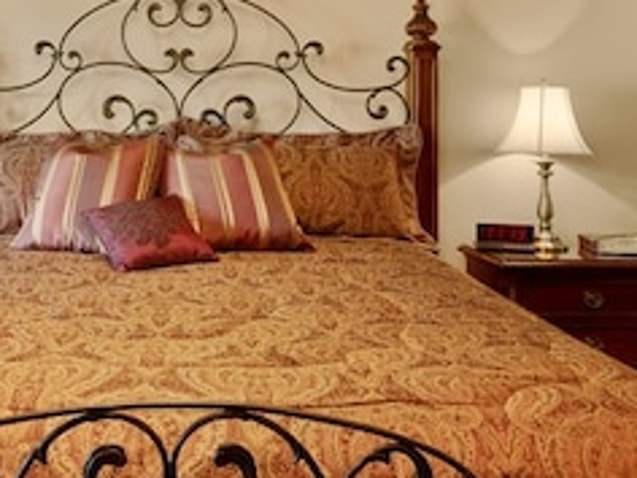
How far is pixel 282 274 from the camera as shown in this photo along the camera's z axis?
244 cm

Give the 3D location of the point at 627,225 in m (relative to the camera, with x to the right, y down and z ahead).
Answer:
(1.18, -0.05, 4.10)

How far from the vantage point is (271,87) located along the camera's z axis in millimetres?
3869

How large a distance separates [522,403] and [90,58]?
2818 mm

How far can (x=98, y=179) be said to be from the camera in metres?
2.89

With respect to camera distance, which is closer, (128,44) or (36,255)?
(36,255)

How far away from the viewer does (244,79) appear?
12.7 feet

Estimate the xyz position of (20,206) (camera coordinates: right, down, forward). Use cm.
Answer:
(-96, -11, 309)

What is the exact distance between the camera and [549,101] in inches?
145

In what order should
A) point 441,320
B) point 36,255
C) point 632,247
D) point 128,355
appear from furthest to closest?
point 632,247
point 36,255
point 441,320
point 128,355

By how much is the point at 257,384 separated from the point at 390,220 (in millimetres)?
1912

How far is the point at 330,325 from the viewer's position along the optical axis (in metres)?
1.83

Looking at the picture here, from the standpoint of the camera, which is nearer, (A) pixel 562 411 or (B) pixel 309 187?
(A) pixel 562 411

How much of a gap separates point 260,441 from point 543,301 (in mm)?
2390

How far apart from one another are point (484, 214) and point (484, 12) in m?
0.78

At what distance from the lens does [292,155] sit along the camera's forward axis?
10.9 ft

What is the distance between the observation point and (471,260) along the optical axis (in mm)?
3794

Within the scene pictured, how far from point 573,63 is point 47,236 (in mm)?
2250

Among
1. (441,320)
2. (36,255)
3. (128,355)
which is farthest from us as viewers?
(36,255)

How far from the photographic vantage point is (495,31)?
398 cm

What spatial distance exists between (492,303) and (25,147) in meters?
1.77

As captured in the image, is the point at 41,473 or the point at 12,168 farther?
the point at 12,168

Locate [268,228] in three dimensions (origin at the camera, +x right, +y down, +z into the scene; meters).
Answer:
(-0.15, -0.03, 2.90)
